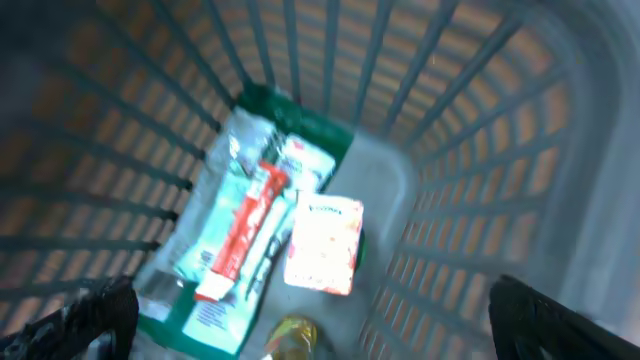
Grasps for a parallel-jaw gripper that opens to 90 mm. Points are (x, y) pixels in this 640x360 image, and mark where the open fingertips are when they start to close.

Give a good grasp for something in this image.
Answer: [[277, 234], [364, 248]]

